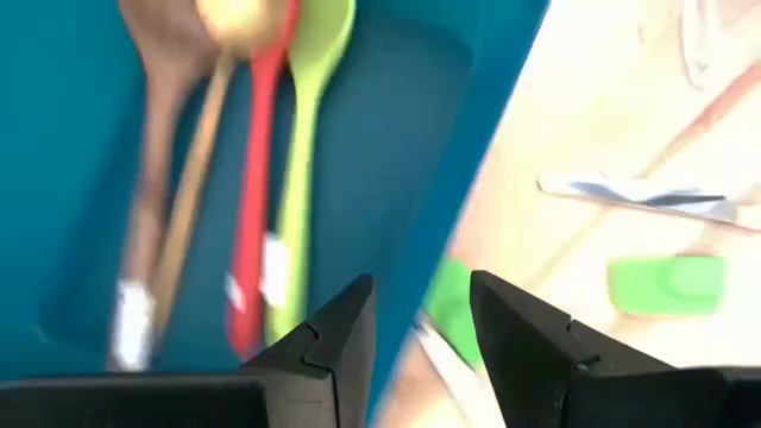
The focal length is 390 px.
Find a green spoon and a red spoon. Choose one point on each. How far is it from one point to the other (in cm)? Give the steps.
Green spoon: pixel (326, 21), depth: about 18.7 cm
Red spoon: pixel (268, 58), depth: about 19.1 cm
Difference across the image: about 3.4 cm
Depth difference = 19.1 - 18.7 = 0.4 cm
Straight-line distance = sqrt(difference across the image^2 + depth difference^2) = sqrt(3.4^2 + 0.4^2) = 3.4 cm
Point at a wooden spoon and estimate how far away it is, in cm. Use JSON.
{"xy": [178, 48], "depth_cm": 19.4}
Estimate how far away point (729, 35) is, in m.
0.204
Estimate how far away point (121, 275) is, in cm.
20.3
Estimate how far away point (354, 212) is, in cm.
20.3
